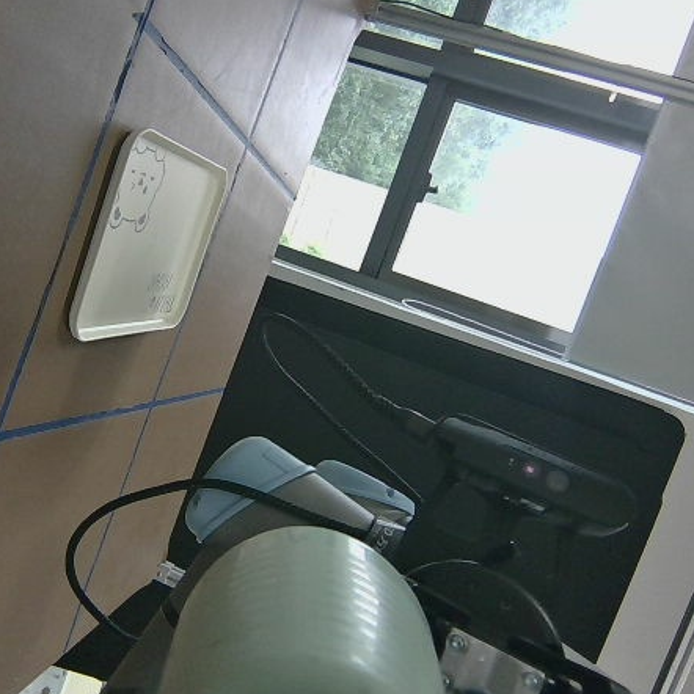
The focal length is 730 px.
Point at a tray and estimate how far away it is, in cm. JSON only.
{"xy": [162, 203], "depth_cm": 82.1}
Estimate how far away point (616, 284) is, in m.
2.282
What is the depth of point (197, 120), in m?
0.835
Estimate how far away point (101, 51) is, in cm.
59.8
